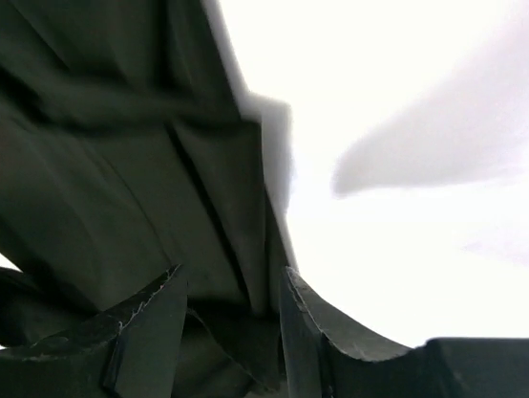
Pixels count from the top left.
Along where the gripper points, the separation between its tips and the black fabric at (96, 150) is 67 millimeters.
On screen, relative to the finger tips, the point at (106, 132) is higher.
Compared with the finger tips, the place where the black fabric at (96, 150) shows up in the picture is higher.
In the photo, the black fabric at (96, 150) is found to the left of the gripper.
